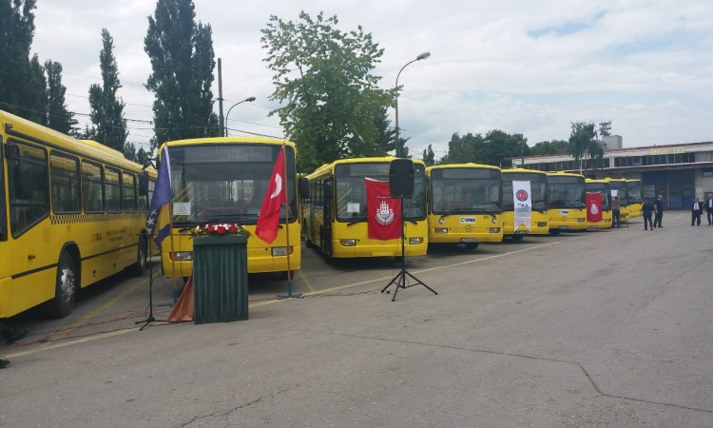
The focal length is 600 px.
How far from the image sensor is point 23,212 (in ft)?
26.1

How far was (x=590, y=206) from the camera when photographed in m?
30.3

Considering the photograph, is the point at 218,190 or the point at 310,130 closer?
the point at 218,190

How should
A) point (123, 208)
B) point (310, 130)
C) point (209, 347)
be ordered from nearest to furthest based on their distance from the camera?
point (209, 347) < point (123, 208) < point (310, 130)

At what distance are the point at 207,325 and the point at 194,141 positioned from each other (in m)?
4.29

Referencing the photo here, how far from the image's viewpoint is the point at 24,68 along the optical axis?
32.8 metres

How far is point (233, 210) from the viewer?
451 inches

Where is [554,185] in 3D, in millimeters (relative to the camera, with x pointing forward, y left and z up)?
(28281, -9285, 1314)

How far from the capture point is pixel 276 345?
7148 mm

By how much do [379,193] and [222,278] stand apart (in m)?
7.18

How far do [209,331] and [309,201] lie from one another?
14.2m

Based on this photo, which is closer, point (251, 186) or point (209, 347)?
point (209, 347)

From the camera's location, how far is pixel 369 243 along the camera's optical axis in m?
15.5

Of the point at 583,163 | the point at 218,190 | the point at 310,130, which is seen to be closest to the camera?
the point at 218,190

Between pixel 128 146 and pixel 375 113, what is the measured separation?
34.3m

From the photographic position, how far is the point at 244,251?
29.2ft

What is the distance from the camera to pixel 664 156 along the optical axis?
75.9 meters

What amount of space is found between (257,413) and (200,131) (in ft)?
121

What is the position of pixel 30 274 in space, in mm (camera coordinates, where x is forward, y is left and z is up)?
(8078, 4357, -808)

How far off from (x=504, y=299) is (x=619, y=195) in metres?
30.4

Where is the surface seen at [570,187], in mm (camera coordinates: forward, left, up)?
(28359, -10070, 1228)

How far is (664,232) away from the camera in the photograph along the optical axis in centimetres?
2850

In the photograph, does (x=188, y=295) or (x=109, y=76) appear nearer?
(x=188, y=295)
